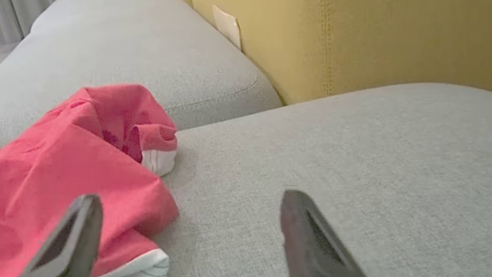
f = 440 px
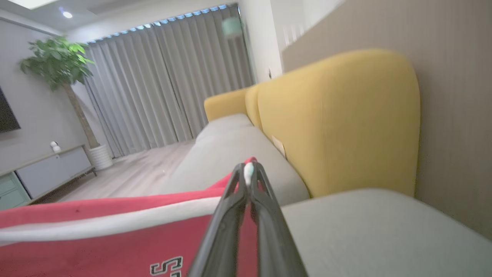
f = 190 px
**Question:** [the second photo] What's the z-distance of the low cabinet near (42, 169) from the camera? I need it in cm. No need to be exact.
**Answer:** 191

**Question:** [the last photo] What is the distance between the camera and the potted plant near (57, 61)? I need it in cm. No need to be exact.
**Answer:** 237

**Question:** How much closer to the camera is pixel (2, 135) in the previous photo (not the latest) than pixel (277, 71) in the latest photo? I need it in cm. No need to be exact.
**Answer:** 123

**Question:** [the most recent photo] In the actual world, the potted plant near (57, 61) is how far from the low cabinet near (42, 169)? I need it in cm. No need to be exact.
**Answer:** 149

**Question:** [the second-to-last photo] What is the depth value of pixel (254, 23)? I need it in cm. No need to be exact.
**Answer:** 80

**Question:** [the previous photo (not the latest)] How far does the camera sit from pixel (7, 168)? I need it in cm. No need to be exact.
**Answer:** 28

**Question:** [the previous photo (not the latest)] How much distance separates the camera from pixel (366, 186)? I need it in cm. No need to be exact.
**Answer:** 31

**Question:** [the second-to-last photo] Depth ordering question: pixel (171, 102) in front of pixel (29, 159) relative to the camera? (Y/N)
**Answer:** N.

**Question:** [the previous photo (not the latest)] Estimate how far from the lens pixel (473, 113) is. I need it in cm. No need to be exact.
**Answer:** 41

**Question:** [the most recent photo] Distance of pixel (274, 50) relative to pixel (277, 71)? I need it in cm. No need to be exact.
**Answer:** 18

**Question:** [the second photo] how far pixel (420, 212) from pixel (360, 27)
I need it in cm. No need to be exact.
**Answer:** 66

